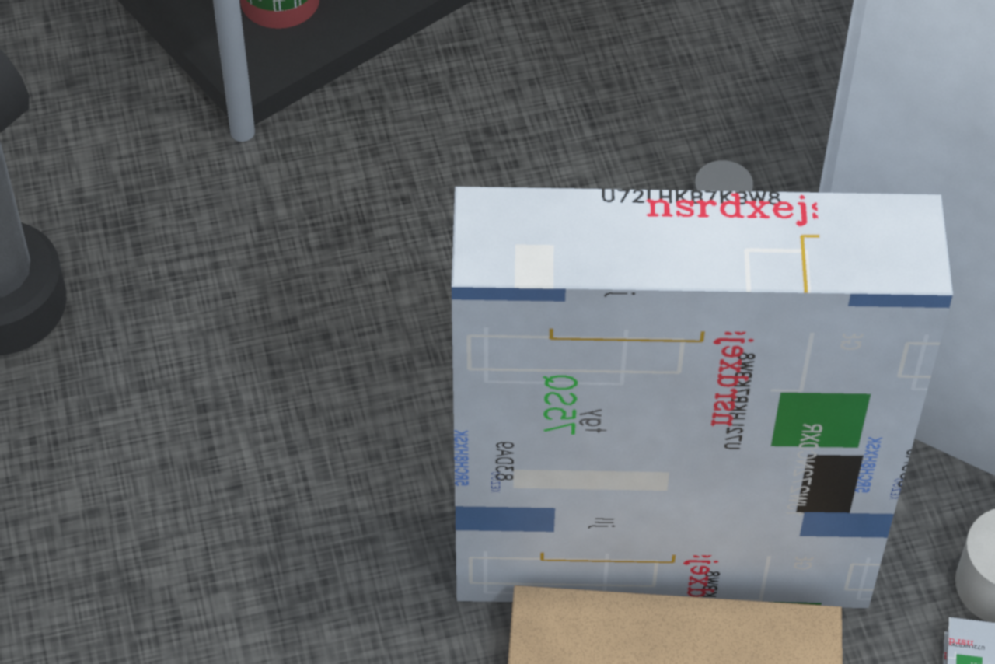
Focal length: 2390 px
what is distance of the spot at pixel (228,96) to the camera
I'd say 1374 millimeters.
distance from camera to the spot at pixel (308,396)?
Looks like 1298 millimeters.
Find out if the box at (688,387) is farther than 670 millimeters from the camera
yes
From the camera's point of view, is the spot at pixel (263,532) more than 2000 millimeters away?
no
